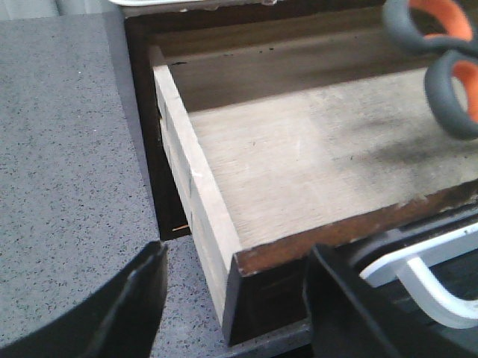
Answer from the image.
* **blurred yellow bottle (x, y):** not visible
* **gripper lateral delta to the drawer located at (299, 156):** right 4 centimeters
